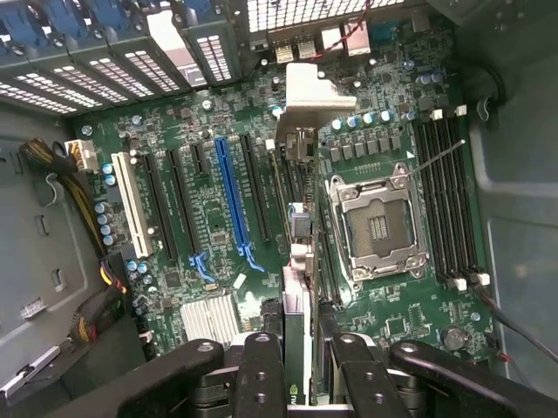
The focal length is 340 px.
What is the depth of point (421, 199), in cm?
29.5
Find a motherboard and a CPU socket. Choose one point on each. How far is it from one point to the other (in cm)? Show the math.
Motherboard: at (196, 171), depth ≈ 28.0 cm
CPU socket: at (377, 215), depth ≈ 29.2 cm
Offset in the image plane ≈ 15.5 cm
Depth offset = 29.2 − 28.0 = 1.2 cm
Straight-line distance = √(offset in the image plane² + depth offset²) = √(15.5² + 1.2²) = 15.5 cm
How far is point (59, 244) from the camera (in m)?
0.243
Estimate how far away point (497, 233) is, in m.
0.284
